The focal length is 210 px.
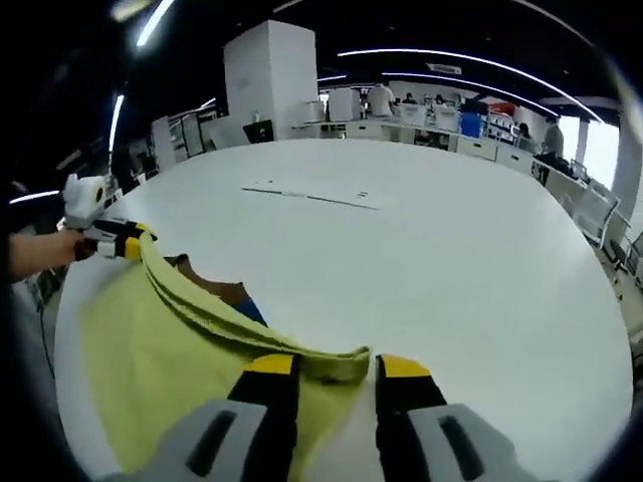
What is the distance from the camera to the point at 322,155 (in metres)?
0.578

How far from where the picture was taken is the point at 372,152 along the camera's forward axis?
58.1 cm

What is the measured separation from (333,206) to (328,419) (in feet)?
0.847

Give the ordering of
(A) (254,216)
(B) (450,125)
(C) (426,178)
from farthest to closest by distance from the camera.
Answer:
(B) (450,125) > (C) (426,178) > (A) (254,216)

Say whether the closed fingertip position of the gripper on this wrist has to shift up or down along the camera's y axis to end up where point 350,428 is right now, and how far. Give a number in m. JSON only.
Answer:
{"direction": "down", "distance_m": 0.039}

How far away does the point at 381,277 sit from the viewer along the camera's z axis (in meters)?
0.178

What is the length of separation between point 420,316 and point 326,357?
0.263 feet

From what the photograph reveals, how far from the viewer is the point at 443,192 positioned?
12.63 inches

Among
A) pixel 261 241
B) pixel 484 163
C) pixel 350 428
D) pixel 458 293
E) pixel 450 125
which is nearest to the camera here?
pixel 350 428

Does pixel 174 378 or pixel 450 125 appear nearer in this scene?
pixel 174 378

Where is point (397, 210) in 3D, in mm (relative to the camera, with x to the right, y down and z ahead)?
(88, -61, 272)

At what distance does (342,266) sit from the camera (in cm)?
19.3

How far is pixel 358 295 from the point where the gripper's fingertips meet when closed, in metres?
0.045

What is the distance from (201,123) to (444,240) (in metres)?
6.954

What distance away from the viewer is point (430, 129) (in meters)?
1.577

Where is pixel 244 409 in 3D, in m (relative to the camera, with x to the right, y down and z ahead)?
(-0.031, 0.054, 0.055)

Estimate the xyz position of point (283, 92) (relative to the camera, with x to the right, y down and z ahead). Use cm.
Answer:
(-65.1, -217.4, 215.0)

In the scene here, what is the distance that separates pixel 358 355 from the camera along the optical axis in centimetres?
10.3

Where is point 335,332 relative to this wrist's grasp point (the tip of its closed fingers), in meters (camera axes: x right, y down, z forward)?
(-0.010, -0.002, 0.012)

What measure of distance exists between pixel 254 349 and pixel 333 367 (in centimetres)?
5.4

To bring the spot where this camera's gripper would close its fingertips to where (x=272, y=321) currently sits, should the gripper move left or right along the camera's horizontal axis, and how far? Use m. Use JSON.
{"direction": "left", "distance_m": 0.056}

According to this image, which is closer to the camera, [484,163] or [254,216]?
[254,216]

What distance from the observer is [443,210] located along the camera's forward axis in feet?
0.881

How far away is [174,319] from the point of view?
136 mm

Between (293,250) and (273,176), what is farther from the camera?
(273,176)

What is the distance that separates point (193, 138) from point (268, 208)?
675.7 cm

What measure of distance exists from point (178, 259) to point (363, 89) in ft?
18.780
